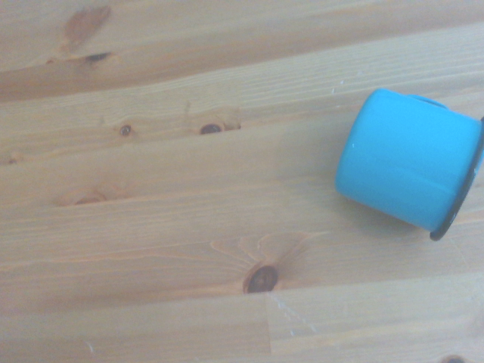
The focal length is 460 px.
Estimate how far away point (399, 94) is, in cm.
32.2
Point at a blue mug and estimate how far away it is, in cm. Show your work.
Pixel: (411, 160)
Edge pixels: (352, 128), (470, 187)
Apparent span = sqrt((470 - 352)**2 + (187 - 128)**2) = 132 px
Physical span ~ 8.0 cm
Depth = focal length * physical span / apparent span = 460 * 8.0 / 132 = 27.9 cm
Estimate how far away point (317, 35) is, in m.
0.41
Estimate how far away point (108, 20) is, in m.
0.44
